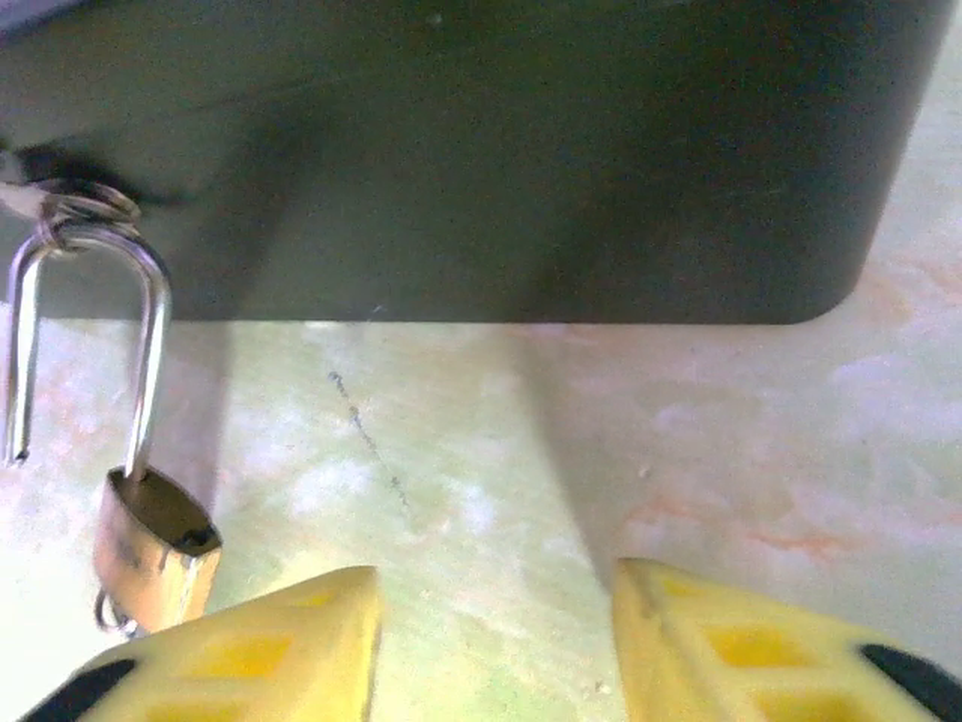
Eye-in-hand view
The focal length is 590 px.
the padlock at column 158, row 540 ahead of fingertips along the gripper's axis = 0.019 metres
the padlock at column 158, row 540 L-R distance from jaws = left 0.066 metres
